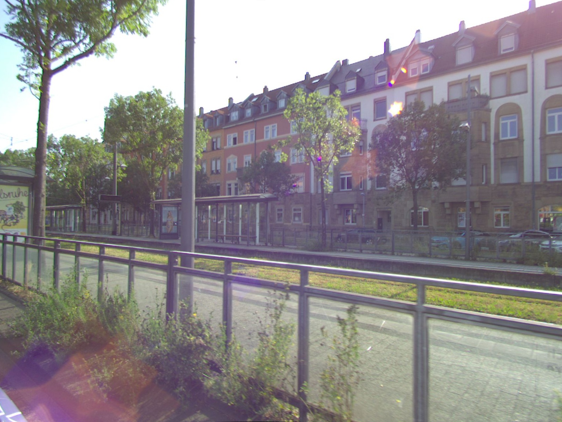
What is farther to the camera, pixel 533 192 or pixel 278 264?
pixel 533 192

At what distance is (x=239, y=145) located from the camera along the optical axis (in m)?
48.6

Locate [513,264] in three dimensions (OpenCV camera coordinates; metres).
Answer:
(7.33, 1.65, 11.52)

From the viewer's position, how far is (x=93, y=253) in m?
16.8

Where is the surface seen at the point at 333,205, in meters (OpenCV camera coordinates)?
(5.69, -0.60, 39.07)

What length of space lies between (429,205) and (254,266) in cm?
2530

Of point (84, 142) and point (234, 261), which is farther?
point (84, 142)

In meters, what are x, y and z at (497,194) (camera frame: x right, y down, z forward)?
(17.62, -1.28, 29.62)

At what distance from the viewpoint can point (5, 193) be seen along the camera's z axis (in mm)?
9578

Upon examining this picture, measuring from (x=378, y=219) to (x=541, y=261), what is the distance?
81.8 ft

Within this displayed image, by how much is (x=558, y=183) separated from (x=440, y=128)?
12.2 m

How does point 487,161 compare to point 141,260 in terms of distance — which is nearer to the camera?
point 141,260

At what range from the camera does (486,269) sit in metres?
9.84

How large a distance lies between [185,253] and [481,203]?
25.1 meters

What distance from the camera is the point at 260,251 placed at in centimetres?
1491

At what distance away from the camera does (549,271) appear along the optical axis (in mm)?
9763

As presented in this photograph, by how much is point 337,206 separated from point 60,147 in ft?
89.8

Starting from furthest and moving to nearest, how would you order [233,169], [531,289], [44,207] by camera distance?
[233,169]
[531,289]
[44,207]

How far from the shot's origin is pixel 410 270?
10982mm

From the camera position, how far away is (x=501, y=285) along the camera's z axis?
9.04 meters

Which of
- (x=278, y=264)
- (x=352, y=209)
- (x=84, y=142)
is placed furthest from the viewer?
(x=352, y=209)

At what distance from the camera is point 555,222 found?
90.9 ft

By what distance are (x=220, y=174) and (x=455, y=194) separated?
31.4 meters
